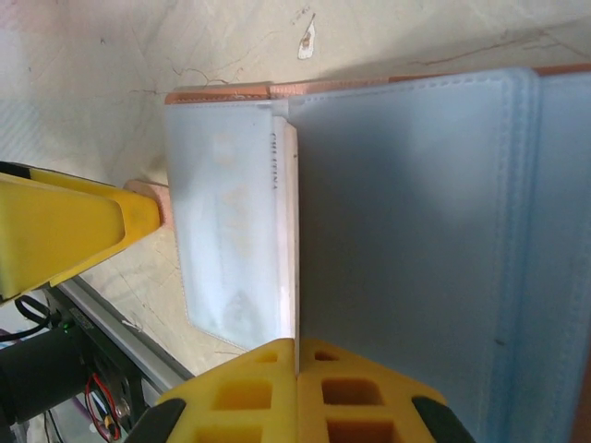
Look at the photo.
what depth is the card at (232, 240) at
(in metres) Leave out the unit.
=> 0.133
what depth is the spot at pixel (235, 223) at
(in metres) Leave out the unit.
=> 0.130
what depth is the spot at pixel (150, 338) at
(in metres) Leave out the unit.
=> 0.239
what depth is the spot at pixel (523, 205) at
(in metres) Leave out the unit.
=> 0.065
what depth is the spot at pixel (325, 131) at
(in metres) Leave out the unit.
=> 0.091
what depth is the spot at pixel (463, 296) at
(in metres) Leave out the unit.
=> 0.077
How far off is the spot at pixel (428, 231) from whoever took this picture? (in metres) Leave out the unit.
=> 0.079
